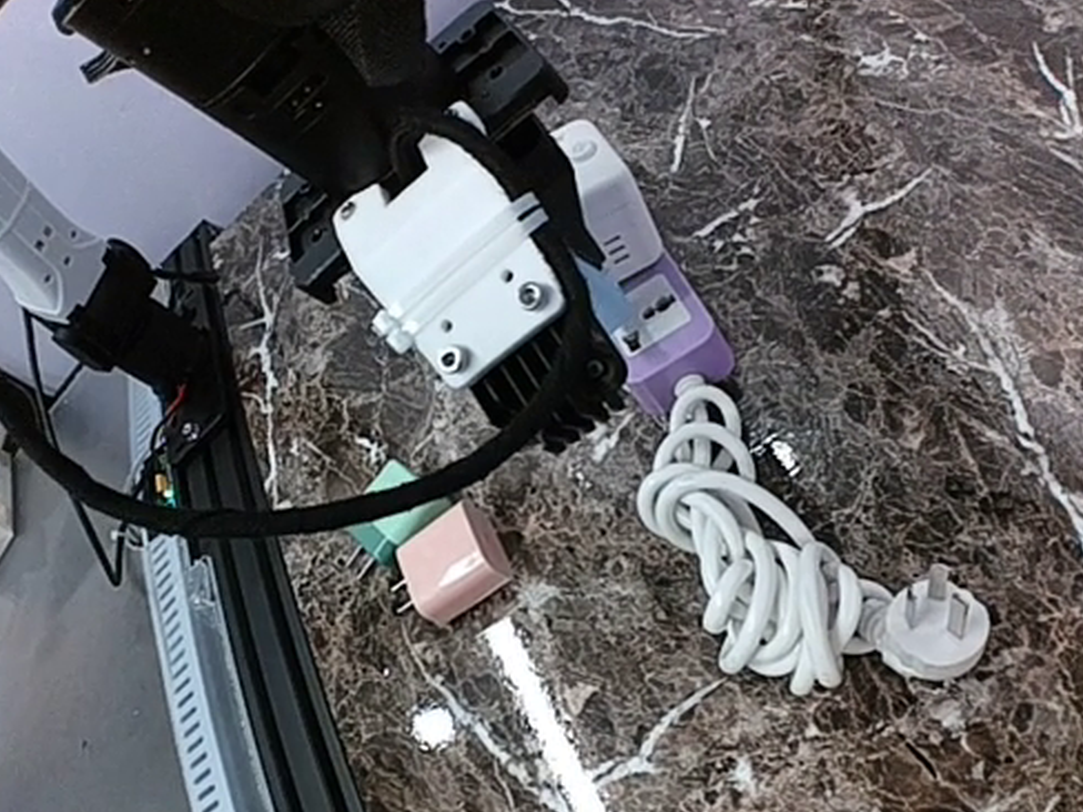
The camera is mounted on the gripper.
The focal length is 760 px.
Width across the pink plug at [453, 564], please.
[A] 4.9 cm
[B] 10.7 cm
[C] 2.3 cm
[A] 4.9 cm

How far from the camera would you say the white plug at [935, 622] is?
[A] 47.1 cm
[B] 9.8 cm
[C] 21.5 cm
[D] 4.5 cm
[C] 21.5 cm

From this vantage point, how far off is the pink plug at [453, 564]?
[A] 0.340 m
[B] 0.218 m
[A] 0.340 m

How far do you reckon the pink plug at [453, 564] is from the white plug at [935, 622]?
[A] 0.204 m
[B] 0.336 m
[A] 0.204 m

